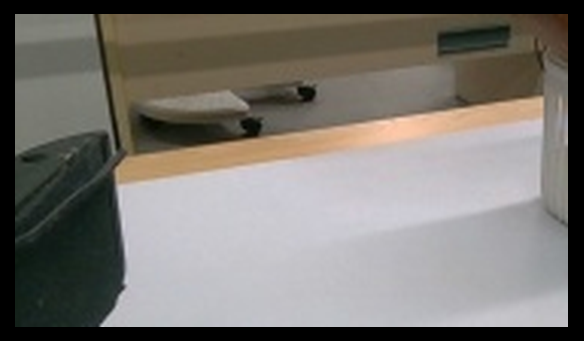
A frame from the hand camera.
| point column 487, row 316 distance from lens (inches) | 12.9 |
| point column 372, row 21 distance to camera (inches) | 62.4 |
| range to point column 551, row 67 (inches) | 14.3 |
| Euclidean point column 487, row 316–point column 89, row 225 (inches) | 11.0 |
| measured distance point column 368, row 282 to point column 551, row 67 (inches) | 6.3 |
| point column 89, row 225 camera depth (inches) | 3.4 |
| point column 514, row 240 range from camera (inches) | 15.3 |
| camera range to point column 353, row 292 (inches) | 14.0 |
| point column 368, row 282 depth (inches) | 14.2 |
